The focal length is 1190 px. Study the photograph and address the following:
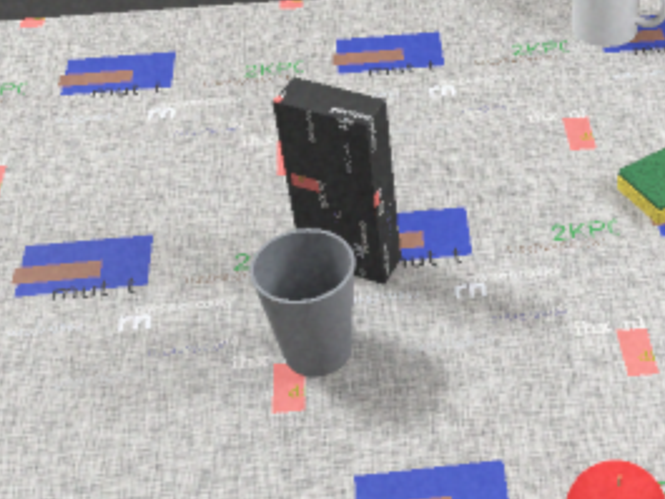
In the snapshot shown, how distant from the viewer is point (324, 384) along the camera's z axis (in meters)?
1.006

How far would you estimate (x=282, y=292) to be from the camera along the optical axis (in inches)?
39.89

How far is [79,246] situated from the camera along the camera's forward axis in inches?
45.56

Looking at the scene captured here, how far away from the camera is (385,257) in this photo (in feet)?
3.482

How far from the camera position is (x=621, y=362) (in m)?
0.985

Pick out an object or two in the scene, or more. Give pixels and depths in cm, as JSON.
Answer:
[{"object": "cup", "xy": [302, 277], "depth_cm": 101.5}, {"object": "box", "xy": [342, 171], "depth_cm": 100.0}, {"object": "mug", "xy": [611, 1], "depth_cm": 125.9}]

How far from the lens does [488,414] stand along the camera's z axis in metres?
0.963

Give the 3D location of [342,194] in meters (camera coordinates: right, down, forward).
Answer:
(0.009, -0.047, 1.020)

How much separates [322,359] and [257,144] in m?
0.323

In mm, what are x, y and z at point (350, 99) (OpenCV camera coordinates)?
(14, -122, 974)

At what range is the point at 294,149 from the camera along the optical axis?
1.009m

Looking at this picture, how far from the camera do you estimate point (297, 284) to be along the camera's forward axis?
101.9 centimetres
